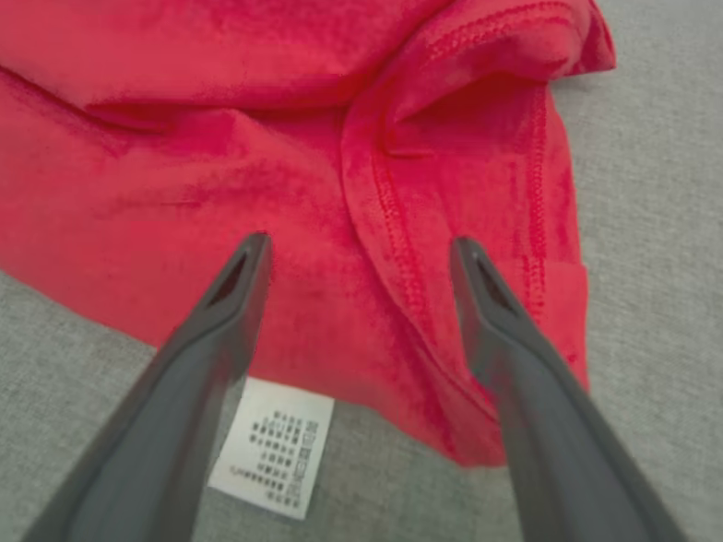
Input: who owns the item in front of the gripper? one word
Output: Unknown
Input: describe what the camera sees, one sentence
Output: A crumpled red garment with a white printed tag lies on a grey fabric-like surface, with two dark gripper fingers in the foreground.
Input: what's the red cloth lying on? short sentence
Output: It's lying on a grey, woven-looking surface.
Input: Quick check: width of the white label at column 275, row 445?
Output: 25 millimeters
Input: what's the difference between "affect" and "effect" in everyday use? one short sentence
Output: "Affect" is usually a verb meaning to influence, while "effect" is usually a noun meaning a result.
